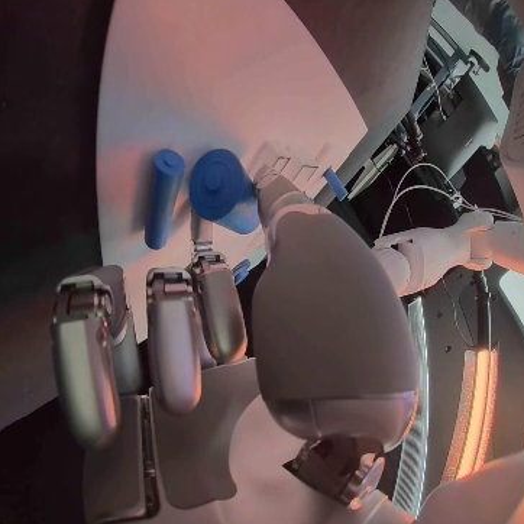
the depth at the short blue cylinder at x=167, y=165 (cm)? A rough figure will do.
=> 8 cm
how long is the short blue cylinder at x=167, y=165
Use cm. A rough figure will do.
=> 5 cm
